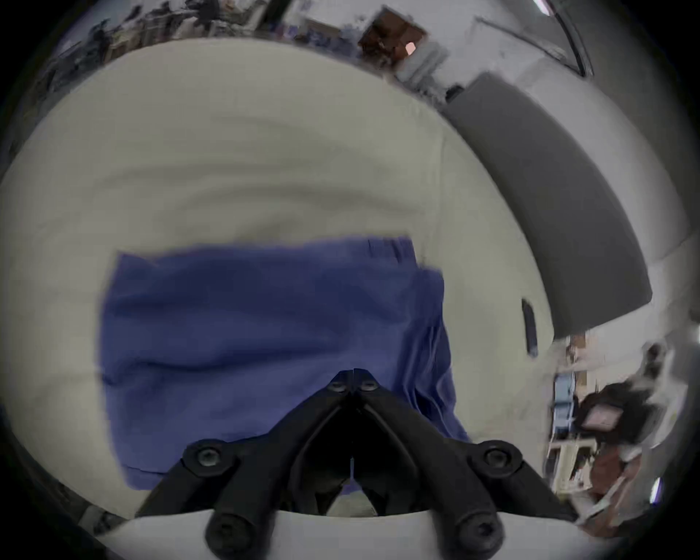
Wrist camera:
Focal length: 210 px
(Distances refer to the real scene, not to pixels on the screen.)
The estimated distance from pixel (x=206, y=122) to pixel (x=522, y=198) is 104.6 cm.
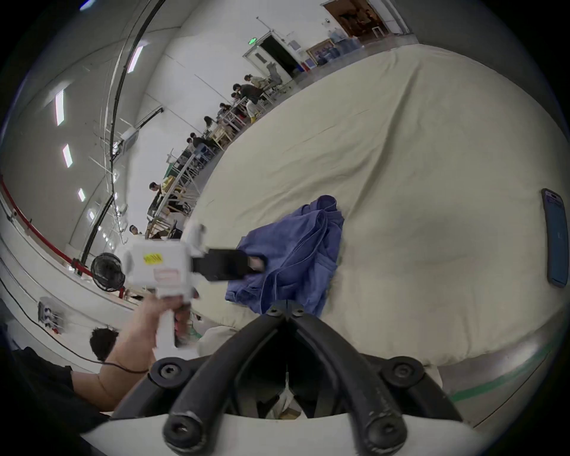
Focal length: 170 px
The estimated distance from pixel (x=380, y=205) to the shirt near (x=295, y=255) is 17.0 cm.
